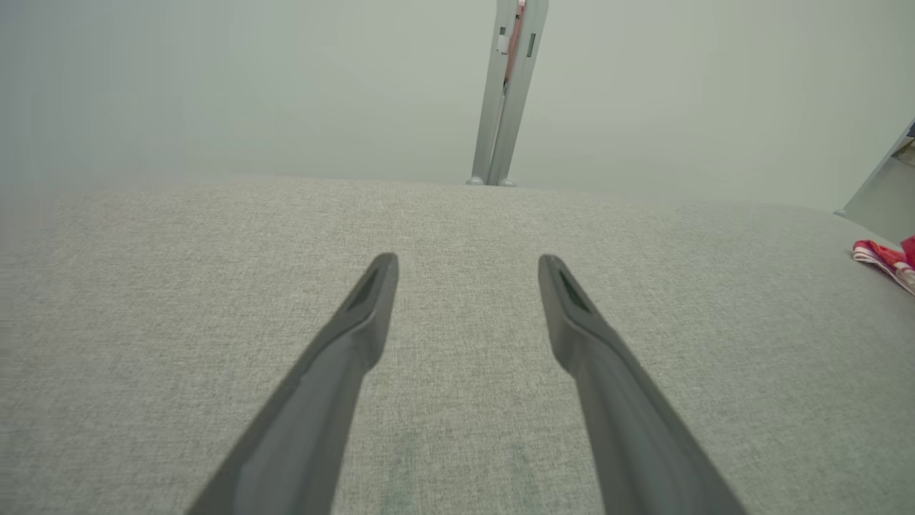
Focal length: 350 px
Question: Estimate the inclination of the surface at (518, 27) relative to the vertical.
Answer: 3°

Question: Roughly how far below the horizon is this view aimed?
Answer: 39°

